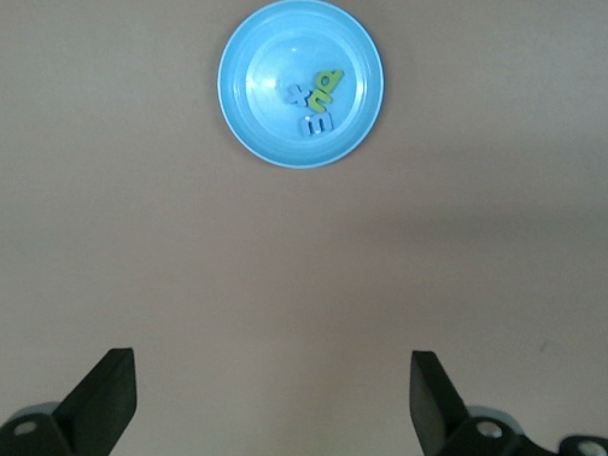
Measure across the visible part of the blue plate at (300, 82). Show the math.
True size ≈ 20.1 cm
Edges: (217, 83), (384, 83)
Size in pixels = 384 - 217 = 167 px
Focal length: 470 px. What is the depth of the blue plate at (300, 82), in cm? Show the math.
Distance from the camera = focal length · true size / size in pixels = 470 · 20.1 / 167 = 56.6 cm
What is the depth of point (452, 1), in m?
0.564
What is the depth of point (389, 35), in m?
0.572
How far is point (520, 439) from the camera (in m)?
0.102
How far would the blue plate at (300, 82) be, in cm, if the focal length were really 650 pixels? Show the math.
Distance from the camera = focal length · true size / size in pixels = 650 · 20.1 / 167 = 78.2 cm
